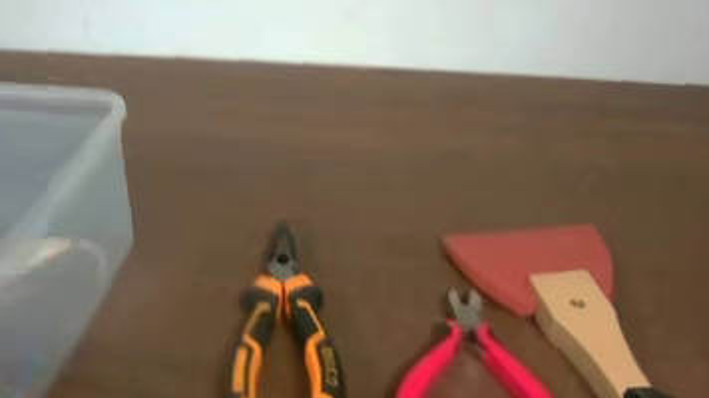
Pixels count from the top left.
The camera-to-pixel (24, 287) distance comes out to 262 mm.
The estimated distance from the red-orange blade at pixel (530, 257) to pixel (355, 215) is 114 mm.
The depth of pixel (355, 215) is 434 mm.
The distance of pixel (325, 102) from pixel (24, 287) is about 349 mm.
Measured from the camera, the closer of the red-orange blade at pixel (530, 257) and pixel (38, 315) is pixel (38, 315).
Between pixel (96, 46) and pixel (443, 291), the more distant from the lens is pixel (96, 46).
